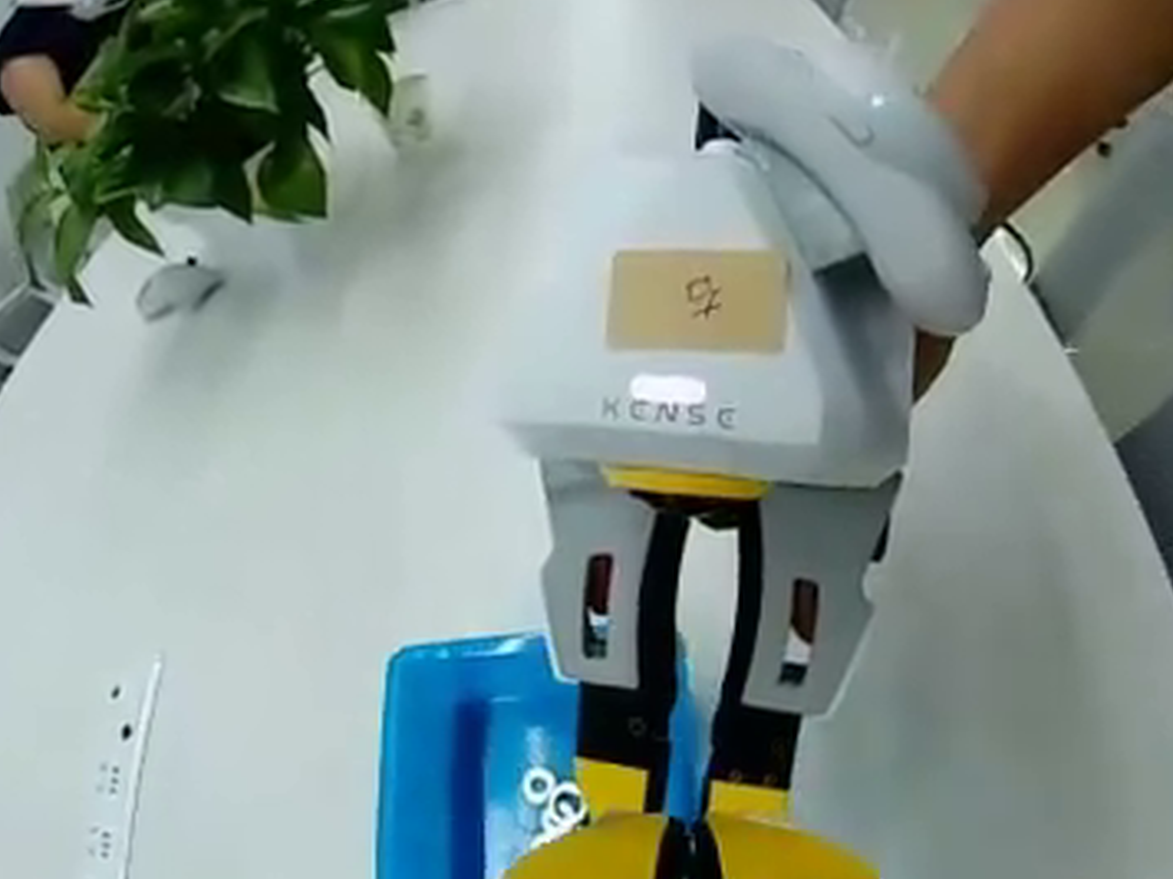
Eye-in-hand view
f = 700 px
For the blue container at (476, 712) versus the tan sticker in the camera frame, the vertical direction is down.
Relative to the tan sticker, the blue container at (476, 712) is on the left in the image.
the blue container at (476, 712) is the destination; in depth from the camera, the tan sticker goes farther
